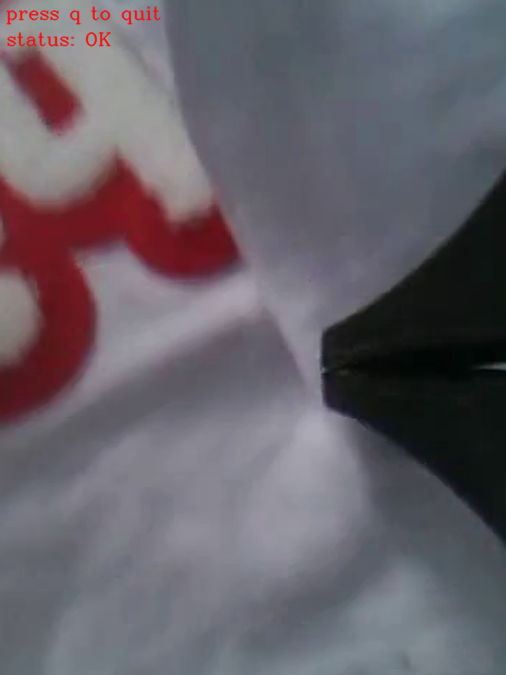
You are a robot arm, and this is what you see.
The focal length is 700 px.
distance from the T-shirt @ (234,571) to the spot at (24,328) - 6.4 centimeters
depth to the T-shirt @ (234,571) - 13.1 centimeters
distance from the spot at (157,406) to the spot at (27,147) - 6.3 centimeters
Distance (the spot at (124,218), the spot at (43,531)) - 6.5 centimeters
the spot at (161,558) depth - 13.3 centimeters
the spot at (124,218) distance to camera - 14.2 centimeters
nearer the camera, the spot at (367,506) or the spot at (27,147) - the spot at (367,506)
